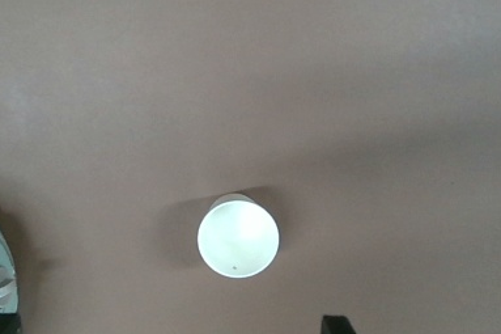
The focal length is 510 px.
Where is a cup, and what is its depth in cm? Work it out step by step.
Position in the image: (238, 237)
Edges: (204, 216), (271, 260)
Size in the image = √((271 - 204)² + (260 - 216)²) = 80 px
Real size ≈ 7.8 cm
Depth = focal length · real size / size in the image = 510 · 7.8 / 80 = 49.7 cm
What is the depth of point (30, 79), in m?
0.552
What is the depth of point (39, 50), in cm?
54.8
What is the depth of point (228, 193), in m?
0.567
